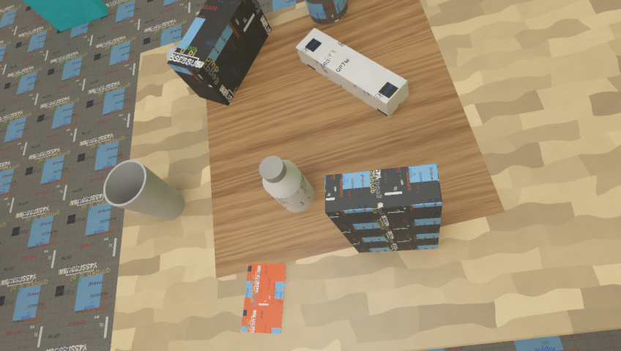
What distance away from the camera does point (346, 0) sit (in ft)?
2.068

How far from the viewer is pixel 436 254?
46.0cm

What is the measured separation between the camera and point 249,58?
2.109 feet

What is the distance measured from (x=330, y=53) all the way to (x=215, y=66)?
0.175 meters

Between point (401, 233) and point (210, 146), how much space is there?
1.158ft

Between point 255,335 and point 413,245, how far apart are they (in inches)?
8.97

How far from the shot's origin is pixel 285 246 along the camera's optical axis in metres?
0.515

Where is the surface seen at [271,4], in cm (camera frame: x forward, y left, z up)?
(204.4, 20.9, 91.7)

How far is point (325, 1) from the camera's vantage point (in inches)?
23.31

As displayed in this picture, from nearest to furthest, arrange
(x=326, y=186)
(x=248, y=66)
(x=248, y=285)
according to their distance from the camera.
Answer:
(x=326, y=186)
(x=248, y=285)
(x=248, y=66)

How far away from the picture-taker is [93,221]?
5.978ft

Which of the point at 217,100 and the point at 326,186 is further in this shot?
the point at 217,100

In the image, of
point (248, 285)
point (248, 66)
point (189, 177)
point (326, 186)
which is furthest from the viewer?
point (248, 66)

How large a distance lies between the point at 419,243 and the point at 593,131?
0.256 meters

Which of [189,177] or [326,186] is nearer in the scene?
[326,186]

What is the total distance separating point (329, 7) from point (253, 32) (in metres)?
0.130

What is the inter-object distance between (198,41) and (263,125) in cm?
15.7

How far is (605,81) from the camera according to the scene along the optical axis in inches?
18.95

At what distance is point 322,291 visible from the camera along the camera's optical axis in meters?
0.480

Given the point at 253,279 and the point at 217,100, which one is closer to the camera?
the point at 253,279

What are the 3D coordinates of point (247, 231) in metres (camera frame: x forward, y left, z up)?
(0.539, 0.089, -0.079)

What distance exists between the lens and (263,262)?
1.691 feet

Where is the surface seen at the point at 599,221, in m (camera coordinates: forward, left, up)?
(0.425, -0.321, -0.052)
